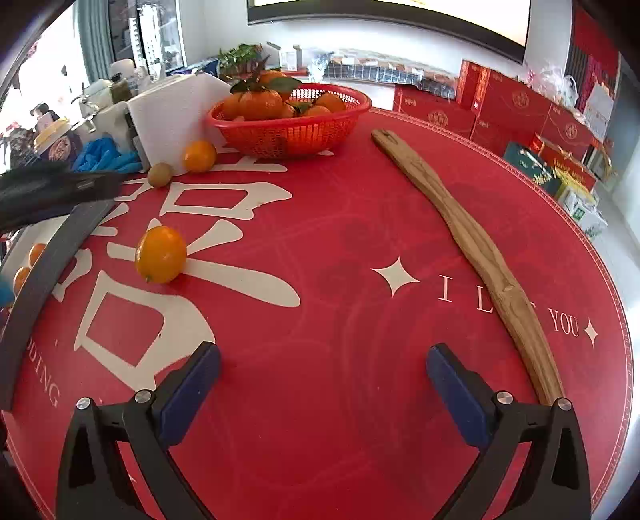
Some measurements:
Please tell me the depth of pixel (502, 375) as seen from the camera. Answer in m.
0.100 m.
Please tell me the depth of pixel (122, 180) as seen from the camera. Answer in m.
0.222 m.
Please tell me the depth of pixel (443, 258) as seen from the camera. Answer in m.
0.145 m.
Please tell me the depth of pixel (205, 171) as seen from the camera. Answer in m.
0.209 m.
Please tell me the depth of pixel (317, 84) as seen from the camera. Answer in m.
0.245 m.
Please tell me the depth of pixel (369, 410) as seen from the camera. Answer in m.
0.096 m.
